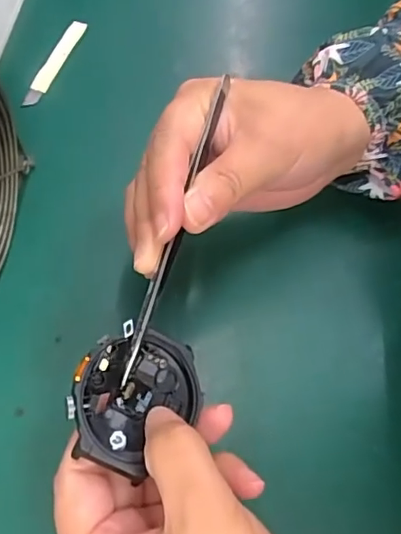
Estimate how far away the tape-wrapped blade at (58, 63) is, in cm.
37.2
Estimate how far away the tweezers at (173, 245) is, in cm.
21.8
